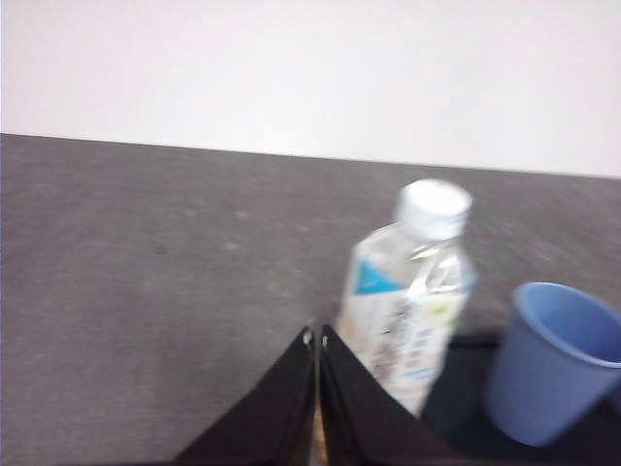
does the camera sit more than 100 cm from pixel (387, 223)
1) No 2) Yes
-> 1
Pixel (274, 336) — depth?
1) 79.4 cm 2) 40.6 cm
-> 2
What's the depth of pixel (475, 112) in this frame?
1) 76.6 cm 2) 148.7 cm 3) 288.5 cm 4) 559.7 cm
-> 1
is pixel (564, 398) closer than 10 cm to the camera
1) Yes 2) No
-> 2
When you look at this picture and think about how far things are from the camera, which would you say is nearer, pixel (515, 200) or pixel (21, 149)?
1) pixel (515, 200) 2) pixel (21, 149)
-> 2
